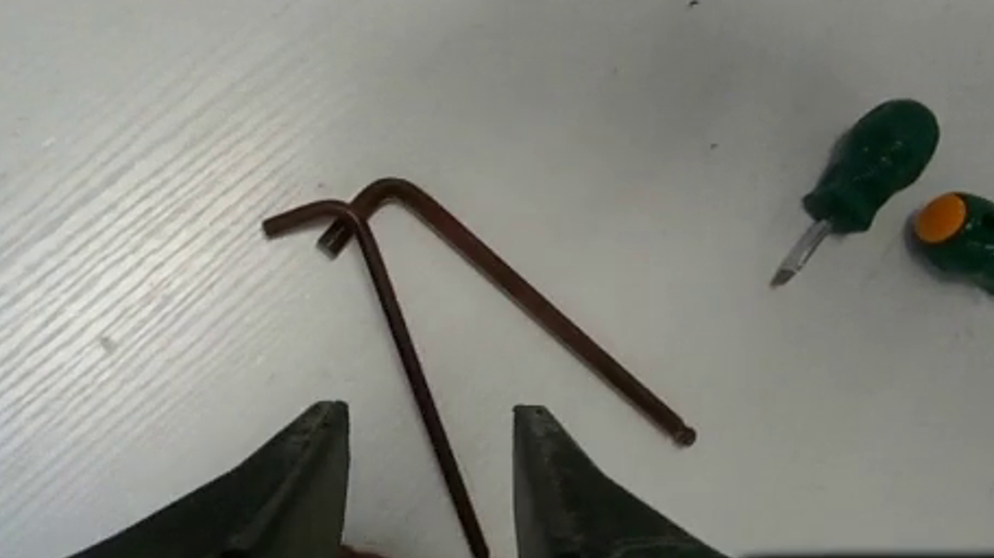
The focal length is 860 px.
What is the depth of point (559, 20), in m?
0.339
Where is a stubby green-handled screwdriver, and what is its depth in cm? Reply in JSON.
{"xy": [883, 153], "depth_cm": 34.9}
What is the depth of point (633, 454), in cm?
33.1
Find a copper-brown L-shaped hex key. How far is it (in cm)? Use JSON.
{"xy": [391, 188], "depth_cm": 30.6}
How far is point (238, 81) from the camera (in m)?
0.298
